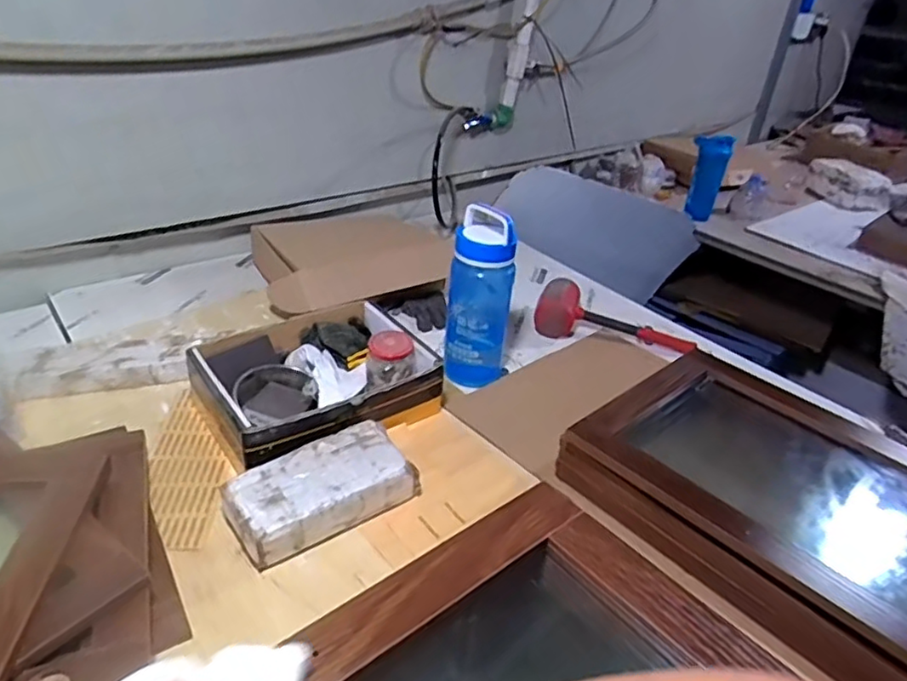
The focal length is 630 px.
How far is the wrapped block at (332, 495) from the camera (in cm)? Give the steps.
Opposite edges: (233, 531), (399, 450)
Real span: about 22.2 cm
Apparent span = sqrt((399 - 233)^2 + (531 - 450)^2) = 185 px
Distance from the camera = focal length * real span / apparent span = 630 * 22.2 / 185 = 75.6 cm
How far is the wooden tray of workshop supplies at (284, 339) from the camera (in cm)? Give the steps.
Opposite edges: (206, 418), (435, 353)
Real span: about 34.5 cm
Apparent span = sqrt((435 - 206)^2 + (418 - 353)^2) = 238 px
Distance from the camera = focal length * real span / apparent span = 630 * 34.5 / 238 = 91.3 cm
